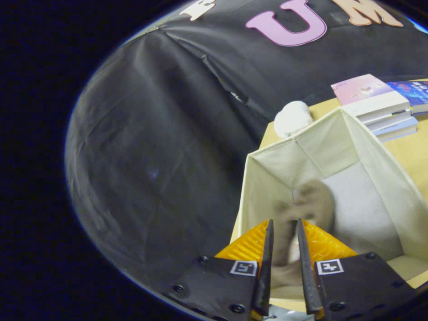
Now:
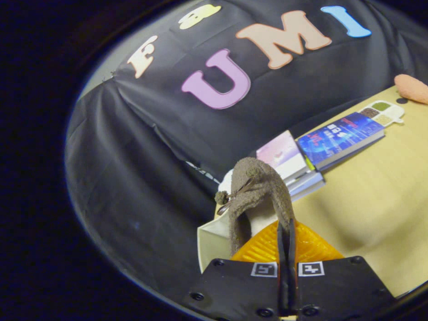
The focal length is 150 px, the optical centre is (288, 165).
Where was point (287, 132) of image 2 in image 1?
[369, 75]
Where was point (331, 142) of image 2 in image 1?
[422, 93]
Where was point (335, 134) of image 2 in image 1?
[423, 89]
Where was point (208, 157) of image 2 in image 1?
[260, 91]
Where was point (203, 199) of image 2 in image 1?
[243, 135]
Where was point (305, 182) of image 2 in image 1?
[399, 122]
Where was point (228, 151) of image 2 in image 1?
[289, 88]
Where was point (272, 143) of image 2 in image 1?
[352, 80]
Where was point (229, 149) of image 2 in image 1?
[291, 87]
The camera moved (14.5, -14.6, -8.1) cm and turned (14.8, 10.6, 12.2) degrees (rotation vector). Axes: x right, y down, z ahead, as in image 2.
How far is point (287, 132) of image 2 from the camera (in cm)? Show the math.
In image 1: (369, 75)
Lens distortion: too large to triangulate
Estimated depth ≈ 57.0 cm
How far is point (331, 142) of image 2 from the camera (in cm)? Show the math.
In image 1: (422, 93)
Lens distortion: too large to triangulate
Estimated depth ≈ 45.4 cm
